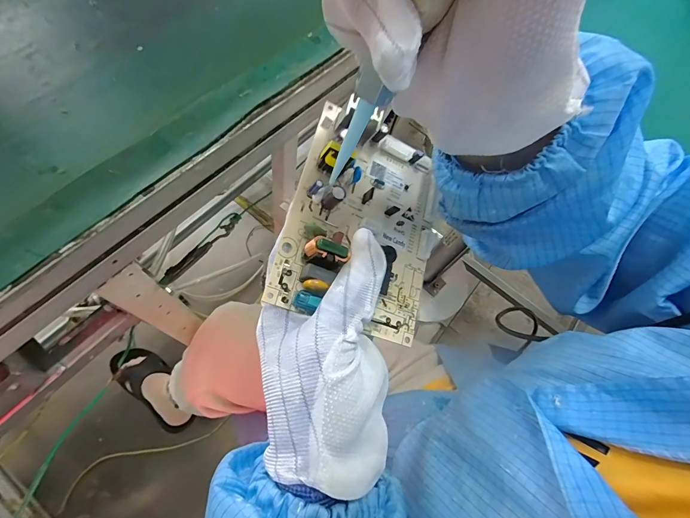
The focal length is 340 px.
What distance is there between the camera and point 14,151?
0.930ft

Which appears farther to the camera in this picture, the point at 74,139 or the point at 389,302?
the point at 74,139

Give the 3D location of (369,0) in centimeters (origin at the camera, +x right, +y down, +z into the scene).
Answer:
(0.8, -8.0, 10.6)

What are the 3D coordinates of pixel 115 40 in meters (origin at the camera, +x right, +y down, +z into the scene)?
(-0.228, -0.217, 0.342)

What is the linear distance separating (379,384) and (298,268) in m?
0.078

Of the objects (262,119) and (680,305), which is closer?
(680,305)

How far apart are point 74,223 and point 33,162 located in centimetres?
7.5

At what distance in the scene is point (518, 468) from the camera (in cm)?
17.5

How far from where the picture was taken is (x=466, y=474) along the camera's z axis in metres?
0.196

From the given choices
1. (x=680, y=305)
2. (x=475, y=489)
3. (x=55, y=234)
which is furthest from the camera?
(x=55, y=234)

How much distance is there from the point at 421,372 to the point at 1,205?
0.434 meters

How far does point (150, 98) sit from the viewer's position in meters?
0.316

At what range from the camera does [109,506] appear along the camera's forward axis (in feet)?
2.700

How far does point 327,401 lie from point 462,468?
10.3 cm

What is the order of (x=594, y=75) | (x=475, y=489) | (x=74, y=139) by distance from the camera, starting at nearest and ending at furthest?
(x=594, y=75) → (x=475, y=489) → (x=74, y=139)

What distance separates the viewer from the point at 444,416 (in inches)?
9.32

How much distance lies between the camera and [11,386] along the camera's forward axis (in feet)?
0.999

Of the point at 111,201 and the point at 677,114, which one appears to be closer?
the point at 111,201

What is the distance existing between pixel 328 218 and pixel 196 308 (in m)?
0.899

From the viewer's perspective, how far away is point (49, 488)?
2.797 feet

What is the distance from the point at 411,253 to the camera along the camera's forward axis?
0.771 feet

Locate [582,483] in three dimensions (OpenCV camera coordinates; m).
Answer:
(0.105, 0.099, 0.151)

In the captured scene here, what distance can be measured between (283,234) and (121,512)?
1.020 m
